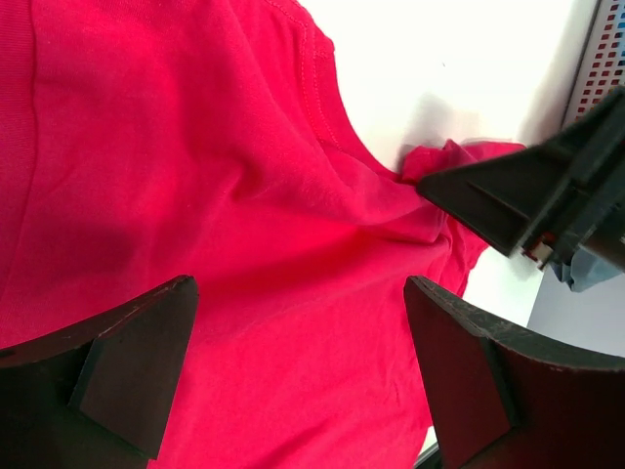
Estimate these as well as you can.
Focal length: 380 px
(1) Calculate the distance from pixel 450,85 to pixel 135,308. In millimetres, please. Roughly is fine.
Solution: 291 millimeters
(2) How far into the scene is pixel 314,182, counting from the camera? In millimetres, please. Roughly is fine.
Solution: 205 millimeters
(3) How much distance lies between pixel 314,182 and pixel 225,220, point to point? In millimetres, please. Roughly is fine.
Solution: 51 millimeters
(4) Camera-to-pixel 242,246 range? In millimetres, please. Roughly is fine.
Solution: 211 millimeters
(5) i need the depth for pixel 225,220
In millimetres, please. Roughly is fine.
Solution: 198 millimeters
(6) Estimate how far from the lens pixel 135,308 is. In millimetres, please. Roughly is fine.
Solution: 106 millimeters
(7) depth of pixel 427,451
In millimetres, please. Roughly is fine.
Solution: 525 millimeters
